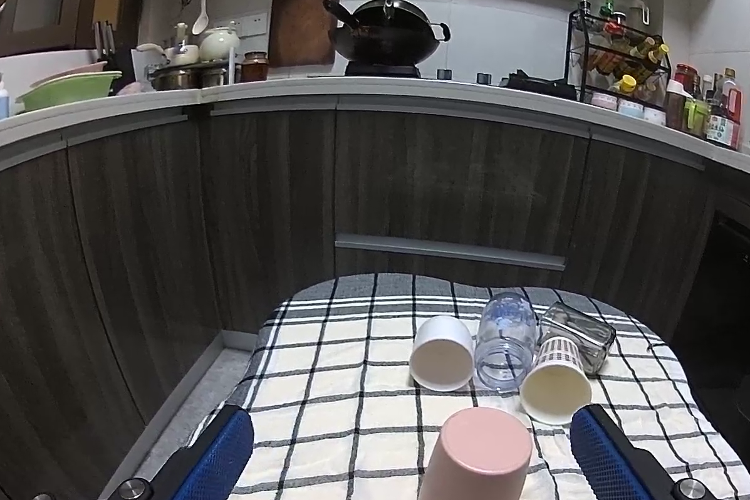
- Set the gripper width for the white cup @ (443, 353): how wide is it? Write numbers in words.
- six centimetres
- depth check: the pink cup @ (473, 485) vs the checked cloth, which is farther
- the checked cloth
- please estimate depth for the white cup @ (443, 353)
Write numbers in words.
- thirty-nine centimetres
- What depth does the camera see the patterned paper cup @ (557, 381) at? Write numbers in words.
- thirty-six centimetres
